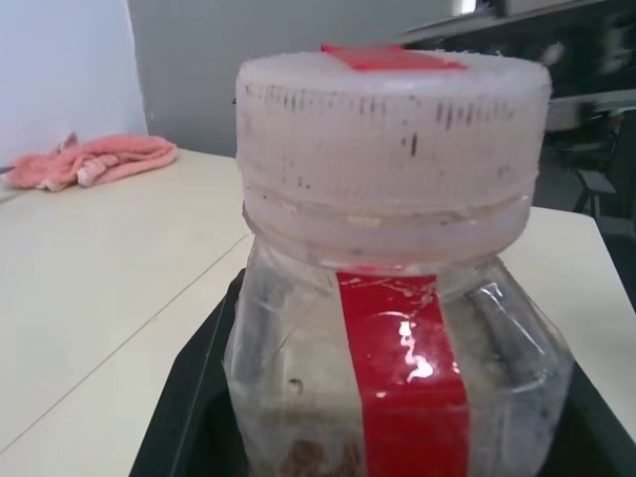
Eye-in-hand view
What depth does the camera see pixel (166, 168) at? -> 654 mm
Can you tell how far pixel (202, 403) is from the camera? -> 59 mm
how far away is pixel (190, 348) from the camera in this shot -> 68 mm
depth from camera for pixel (33, 190) -> 562 mm
Not the pixel distance, the real one: how far is pixel (369, 276) from pixel (190, 348)? -> 32 mm
Compute the depth of pixel (68, 136) in camera coordinates. -> 655 mm
